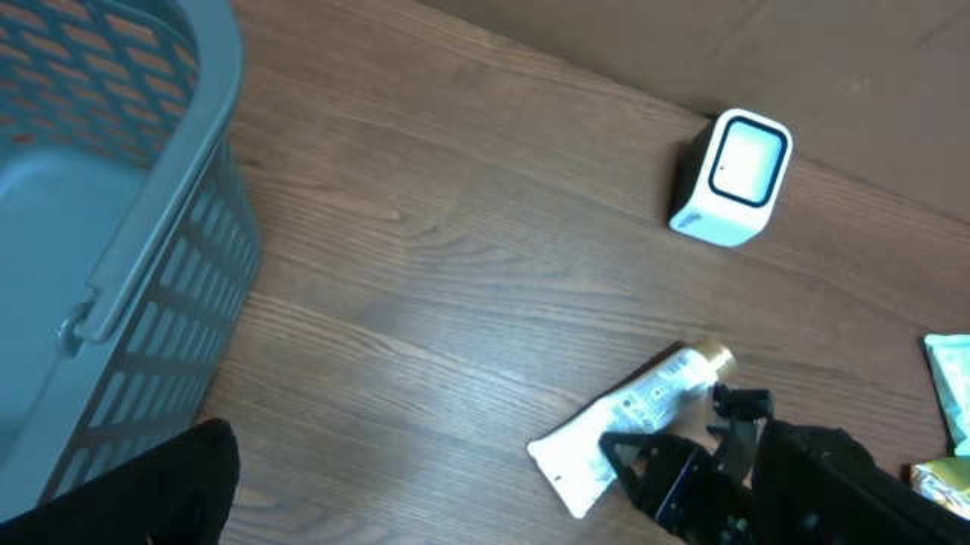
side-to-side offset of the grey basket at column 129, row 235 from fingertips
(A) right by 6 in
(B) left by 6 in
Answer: (B)
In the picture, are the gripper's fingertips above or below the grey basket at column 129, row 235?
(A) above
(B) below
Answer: (B)
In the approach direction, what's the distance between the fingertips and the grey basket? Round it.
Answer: 4 in
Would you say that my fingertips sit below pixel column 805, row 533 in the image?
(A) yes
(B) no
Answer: (B)
